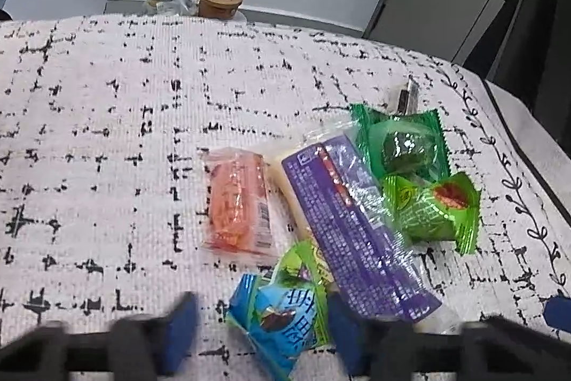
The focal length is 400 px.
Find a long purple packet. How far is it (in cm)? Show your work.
Location: (331, 183)
Edges: (323, 255), (383, 222)
Span in pixels = sqrt((383 - 323)^2 + (255 - 222)^2) = 68 px
Actual span: about 3.1 cm
Distance from the camera = focal length * actual span / span in pixels = 400 * 3.1 / 68 = 18.2 cm
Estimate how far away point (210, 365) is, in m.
0.15
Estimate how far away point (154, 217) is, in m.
0.19
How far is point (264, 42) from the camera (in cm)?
29.3
